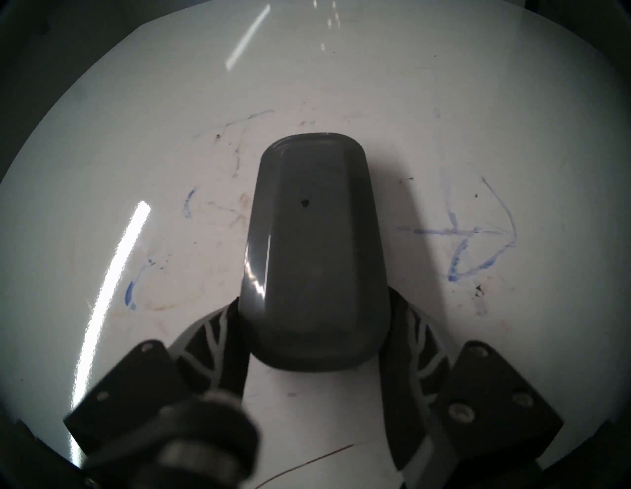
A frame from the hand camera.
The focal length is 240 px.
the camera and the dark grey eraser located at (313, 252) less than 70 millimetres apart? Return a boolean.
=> false
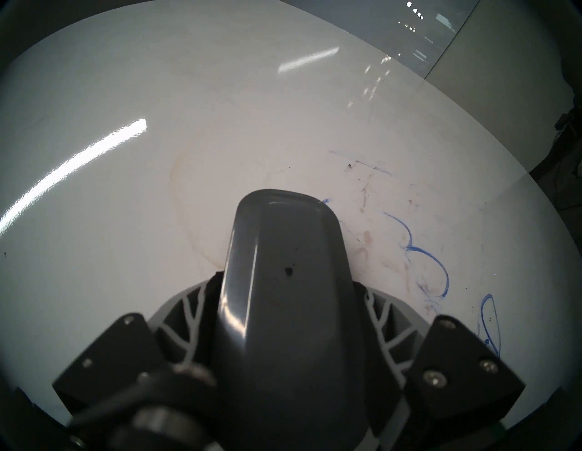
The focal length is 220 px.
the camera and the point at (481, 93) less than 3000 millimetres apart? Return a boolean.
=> true
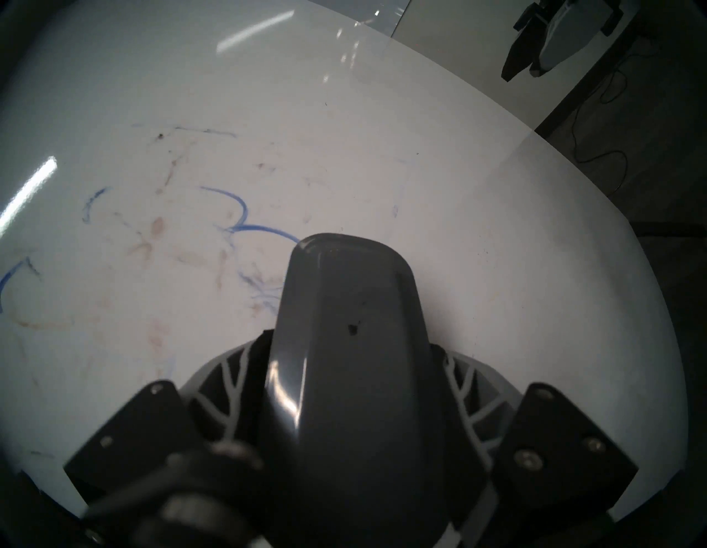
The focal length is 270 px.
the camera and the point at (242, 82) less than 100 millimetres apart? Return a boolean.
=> false
